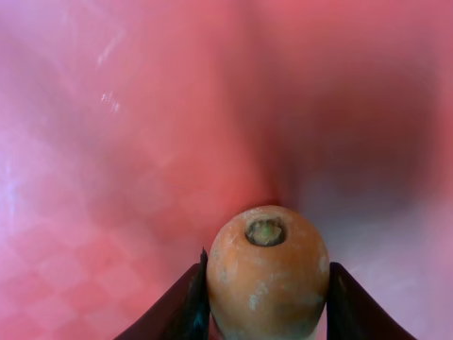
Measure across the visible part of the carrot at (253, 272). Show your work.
True span: about 3.4 cm
Opposite edges: (207, 272), (328, 272)
Apparent span = 328 - 207 = 121 px
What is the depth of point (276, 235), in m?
0.085
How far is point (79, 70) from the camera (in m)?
0.080
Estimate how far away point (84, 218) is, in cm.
9.6
